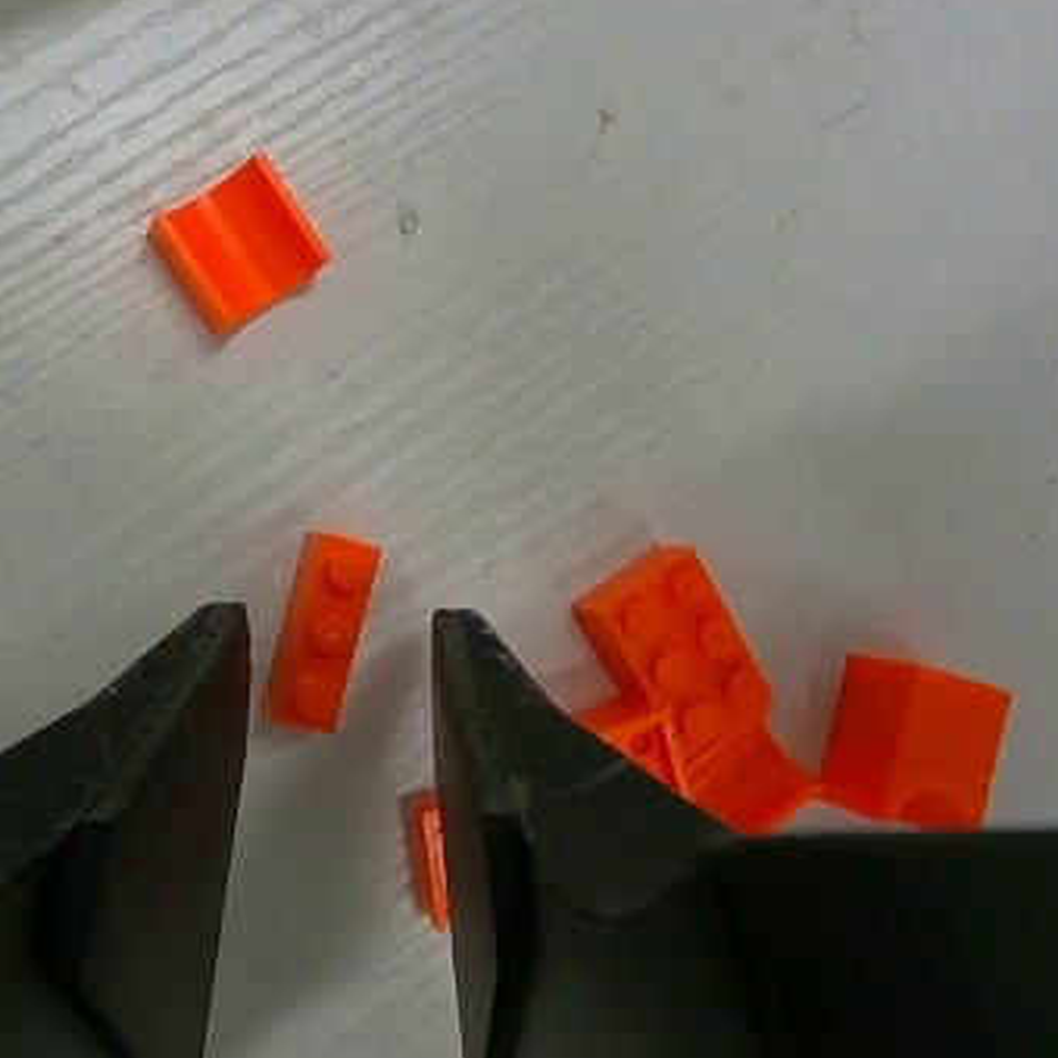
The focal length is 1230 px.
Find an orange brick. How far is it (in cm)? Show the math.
Position in the image: (338, 569)
Edge pixels: (296, 726), (346, 539)
Size in the image = √((346 − 296)² + (726 − 539)²) = 194 px
True size ≈ 2.4 cm
Distance from the camera = focal length × true size ÷ size in the image = 1230 × 2.4 ÷ 194 = 15.2 cm
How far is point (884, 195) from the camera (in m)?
0.181
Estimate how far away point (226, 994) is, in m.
0.153
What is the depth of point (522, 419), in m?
0.165
